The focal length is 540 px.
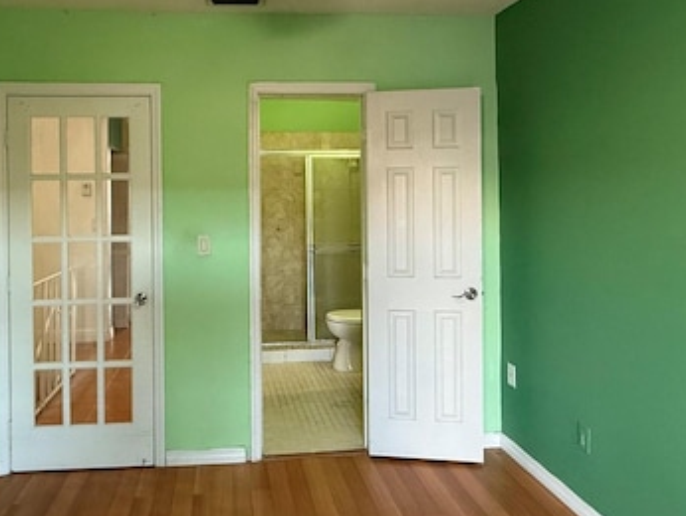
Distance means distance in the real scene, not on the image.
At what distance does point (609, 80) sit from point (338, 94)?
4.29ft

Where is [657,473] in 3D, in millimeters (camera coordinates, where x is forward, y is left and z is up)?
(2254, -1121, -766)

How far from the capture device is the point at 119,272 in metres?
2.77

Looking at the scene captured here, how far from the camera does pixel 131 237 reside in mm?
2735

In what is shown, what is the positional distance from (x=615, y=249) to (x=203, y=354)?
200cm

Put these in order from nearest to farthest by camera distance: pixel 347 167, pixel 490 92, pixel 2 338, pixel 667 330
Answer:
pixel 667 330 → pixel 2 338 → pixel 490 92 → pixel 347 167

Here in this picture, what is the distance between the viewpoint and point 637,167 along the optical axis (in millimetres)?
2219

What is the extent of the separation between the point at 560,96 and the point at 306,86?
1248 mm

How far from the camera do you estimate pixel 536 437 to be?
9.83 feet

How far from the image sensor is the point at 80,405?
2.82m

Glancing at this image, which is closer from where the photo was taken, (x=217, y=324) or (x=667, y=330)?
(x=667, y=330)

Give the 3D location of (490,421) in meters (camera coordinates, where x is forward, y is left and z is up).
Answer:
(3.32, -0.80, -0.90)

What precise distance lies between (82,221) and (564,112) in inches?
96.3

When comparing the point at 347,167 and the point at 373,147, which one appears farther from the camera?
the point at 347,167

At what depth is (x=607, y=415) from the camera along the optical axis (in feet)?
8.15

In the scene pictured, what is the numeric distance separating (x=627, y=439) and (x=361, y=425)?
152 cm

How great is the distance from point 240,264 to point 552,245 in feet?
5.12

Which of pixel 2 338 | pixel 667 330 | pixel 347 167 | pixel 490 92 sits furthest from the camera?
pixel 347 167

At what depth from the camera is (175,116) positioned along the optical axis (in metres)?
2.73

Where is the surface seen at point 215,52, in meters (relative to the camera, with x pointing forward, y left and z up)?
(2.75, 0.70, 1.12)

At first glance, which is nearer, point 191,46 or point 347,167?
point 191,46

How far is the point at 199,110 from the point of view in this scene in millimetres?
2757

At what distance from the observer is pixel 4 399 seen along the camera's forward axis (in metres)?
2.68
